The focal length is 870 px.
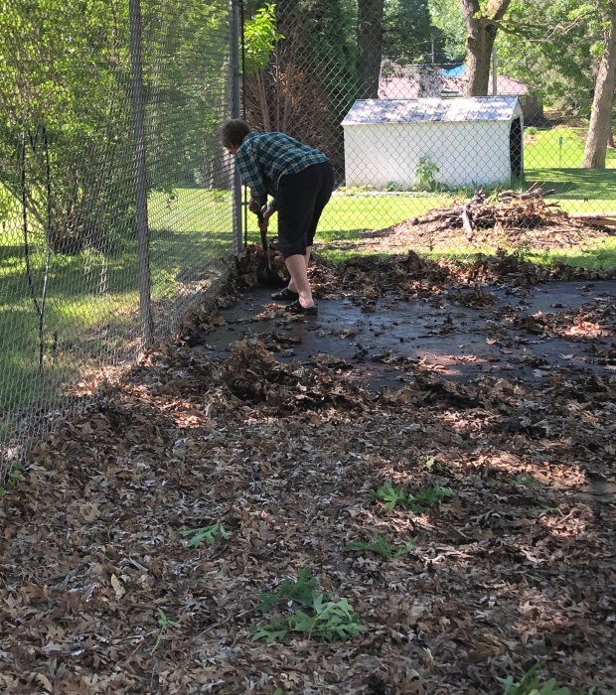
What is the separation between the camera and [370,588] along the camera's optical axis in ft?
9.98

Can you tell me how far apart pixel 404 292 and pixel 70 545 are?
17.0 ft

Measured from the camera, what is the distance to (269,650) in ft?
8.77

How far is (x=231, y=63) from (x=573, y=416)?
18.8 feet

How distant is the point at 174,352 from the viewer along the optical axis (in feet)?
19.9

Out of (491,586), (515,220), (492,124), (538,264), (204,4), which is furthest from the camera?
(492,124)

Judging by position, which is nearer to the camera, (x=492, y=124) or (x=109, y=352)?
(x=109, y=352)

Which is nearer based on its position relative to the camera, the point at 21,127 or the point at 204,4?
the point at 21,127

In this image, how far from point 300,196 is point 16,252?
3.37 metres

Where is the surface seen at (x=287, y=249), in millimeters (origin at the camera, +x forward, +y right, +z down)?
(7133, -167, -801)

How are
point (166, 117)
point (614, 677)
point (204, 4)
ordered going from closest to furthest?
1. point (614, 677)
2. point (166, 117)
3. point (204, 4)

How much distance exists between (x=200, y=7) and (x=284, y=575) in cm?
570

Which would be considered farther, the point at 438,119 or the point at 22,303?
the point at 438,119

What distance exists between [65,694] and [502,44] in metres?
35.2

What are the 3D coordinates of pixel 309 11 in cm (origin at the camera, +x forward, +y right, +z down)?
(1991, 3, -768)

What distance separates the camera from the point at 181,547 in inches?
133

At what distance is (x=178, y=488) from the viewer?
3.91 metres

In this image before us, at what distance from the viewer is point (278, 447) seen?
14.5 feet

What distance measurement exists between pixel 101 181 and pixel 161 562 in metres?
2.52

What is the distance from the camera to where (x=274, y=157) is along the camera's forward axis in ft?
22.9

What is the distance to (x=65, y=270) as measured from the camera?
4562 mm

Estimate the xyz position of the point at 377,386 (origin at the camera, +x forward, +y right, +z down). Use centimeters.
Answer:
(539, 43, 24)

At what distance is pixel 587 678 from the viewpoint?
2.49 meters
